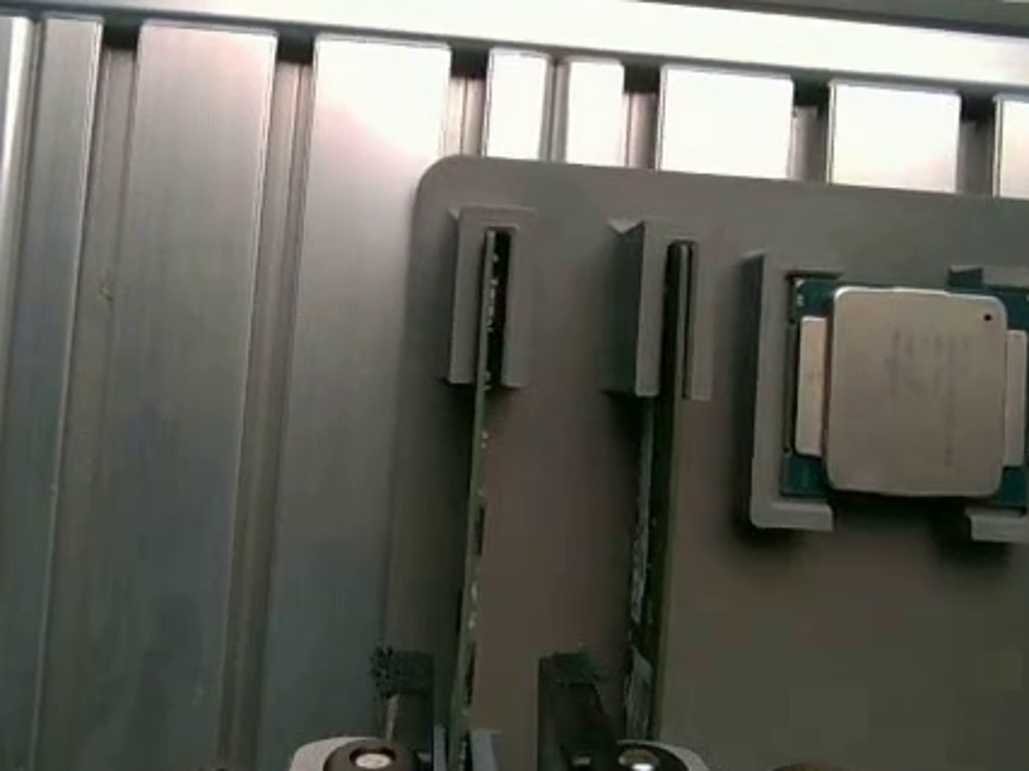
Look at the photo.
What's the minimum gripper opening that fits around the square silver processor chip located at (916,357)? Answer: Approx. 3.7 cm.
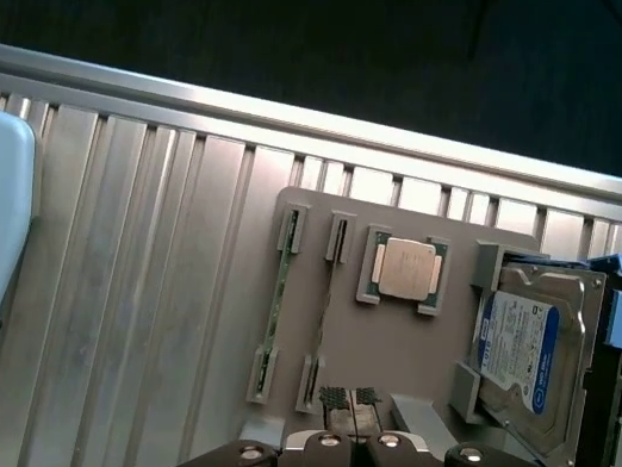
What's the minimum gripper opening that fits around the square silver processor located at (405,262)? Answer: Approx. 4.8 cm.
